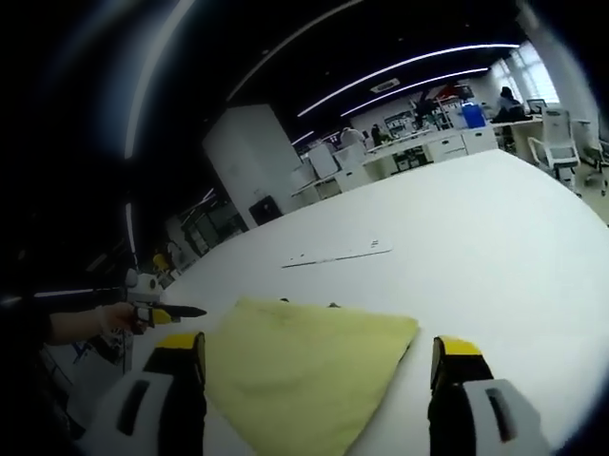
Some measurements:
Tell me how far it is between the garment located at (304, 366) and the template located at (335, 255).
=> 26.5 centimetres
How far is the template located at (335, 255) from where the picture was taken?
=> 43.2 centimetres
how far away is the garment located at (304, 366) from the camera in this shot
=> 20.0 centimetres
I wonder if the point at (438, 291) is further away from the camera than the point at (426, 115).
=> no
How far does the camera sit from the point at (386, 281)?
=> 27.5 centimetres
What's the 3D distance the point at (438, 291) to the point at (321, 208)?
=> 76.9 centimetres
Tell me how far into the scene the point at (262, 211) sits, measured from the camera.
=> 277.6 centimetres
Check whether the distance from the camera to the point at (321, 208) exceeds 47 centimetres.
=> yes
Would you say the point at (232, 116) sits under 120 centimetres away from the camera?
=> no
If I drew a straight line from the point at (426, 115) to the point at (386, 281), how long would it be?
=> 581.4 centimetres
